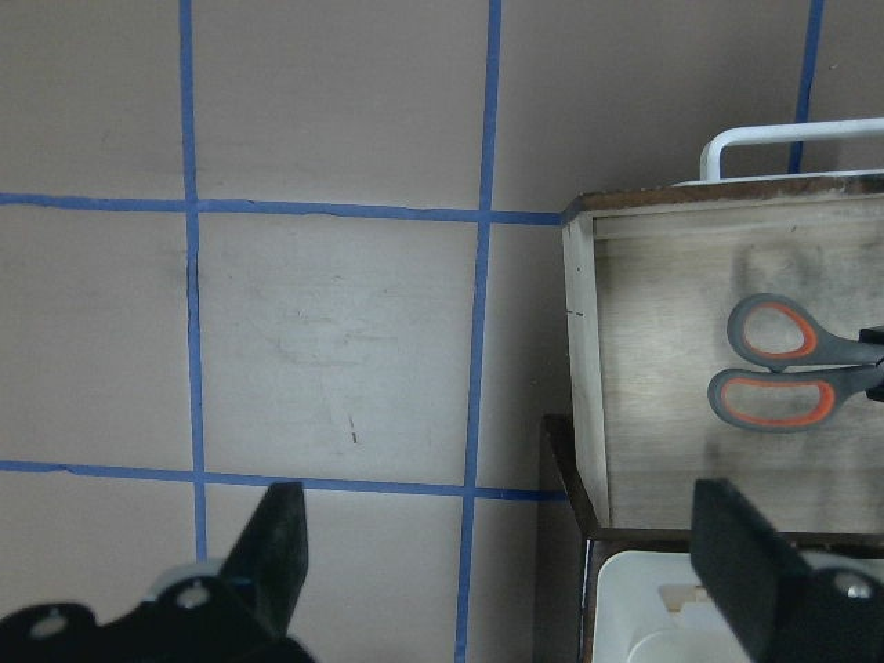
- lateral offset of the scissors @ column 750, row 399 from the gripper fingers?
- About 6.9 inches right.
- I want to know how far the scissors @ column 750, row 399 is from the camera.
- Around 16.4 inches.
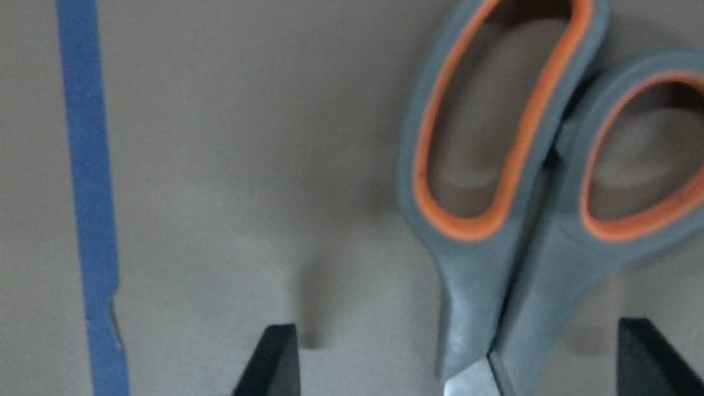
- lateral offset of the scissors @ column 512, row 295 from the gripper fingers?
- About 0.5 inches right.
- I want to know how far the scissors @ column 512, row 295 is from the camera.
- Around 5.7 inches.
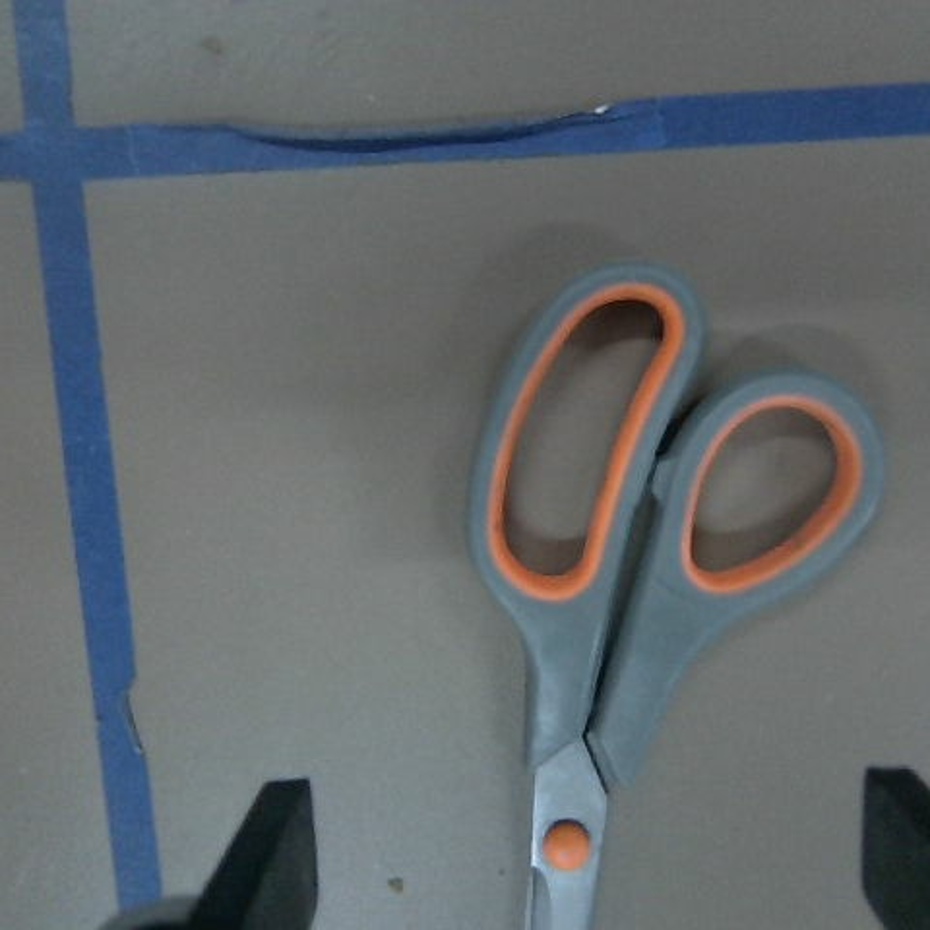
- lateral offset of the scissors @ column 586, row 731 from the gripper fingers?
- About 0.1 inches right.
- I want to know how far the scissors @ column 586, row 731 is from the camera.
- Around 7.5 inches.
